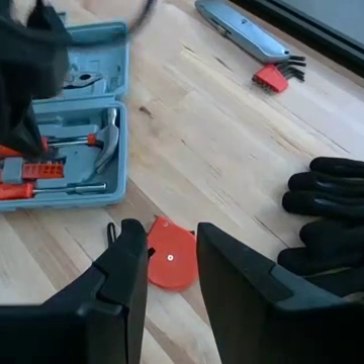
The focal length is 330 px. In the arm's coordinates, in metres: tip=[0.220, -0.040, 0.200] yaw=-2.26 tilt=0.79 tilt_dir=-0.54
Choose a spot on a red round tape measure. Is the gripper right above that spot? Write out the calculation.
Red round tape measure: pixel (169, 265)
Spot straight below the gripper: (189, 297)
Error right in the picture ≈ -0.015 m
Error up in the picture ≈ 0.026 m
Picture right, in the arm's axes = (cos(yaw), sin(yaw)) = (cos(-2.26), sin(-2.26)) = (-0.636, -0.772)
Picture up, in the arm's axes = (-sin(yaw), cos(yaw)) = (0.772, -0.636)
Move = error right × picture right + error up × picture up = -0.015 × (-0.636, -0.772) + 0.026 × (0.772, -0.636) = (0.030, -0.005) m
New position = tip + move = (0.220, -0.040) + (0.030, -0.005) = (0.250, -0.045) m
Distance to move = √(0.030² + (-0.005)²) = 0.030 m
Lined up (within 0.02 m)? 0.030 ≥ 0.02, so no
